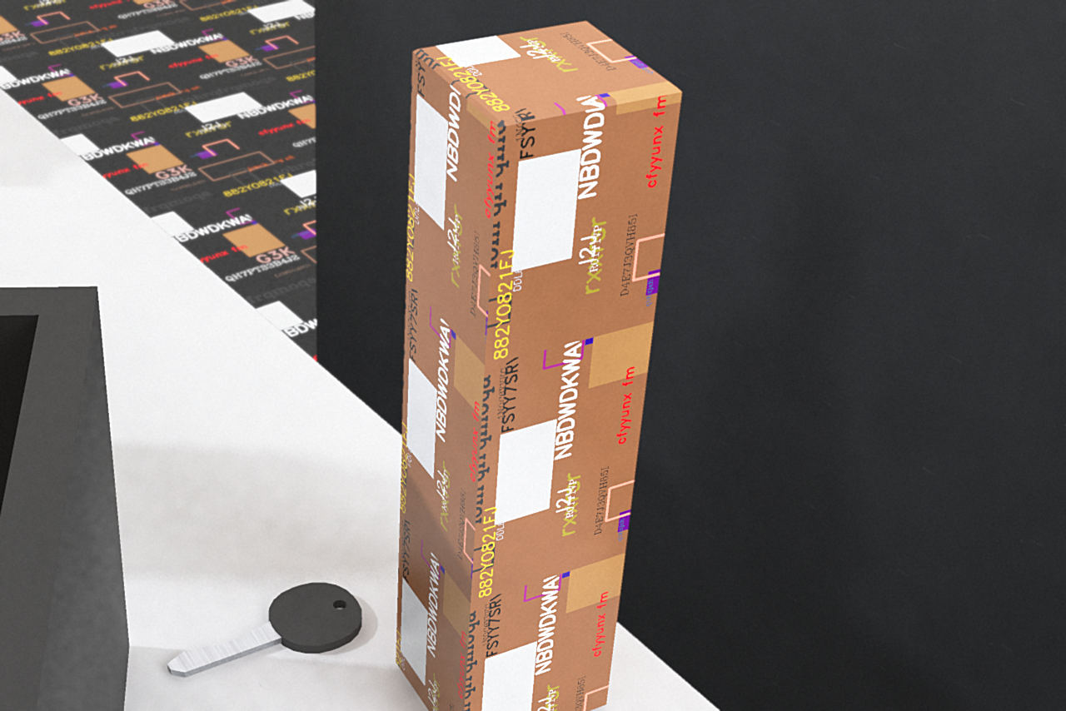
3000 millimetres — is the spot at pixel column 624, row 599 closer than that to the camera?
yes
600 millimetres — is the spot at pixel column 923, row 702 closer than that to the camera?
no
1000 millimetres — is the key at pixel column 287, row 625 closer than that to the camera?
yes
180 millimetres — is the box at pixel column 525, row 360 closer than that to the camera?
no
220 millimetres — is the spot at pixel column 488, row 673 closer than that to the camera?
no
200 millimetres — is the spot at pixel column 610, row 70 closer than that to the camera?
no
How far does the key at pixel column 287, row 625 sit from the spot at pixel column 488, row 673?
76 millimetres
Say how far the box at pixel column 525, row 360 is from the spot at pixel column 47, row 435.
107 millimetres
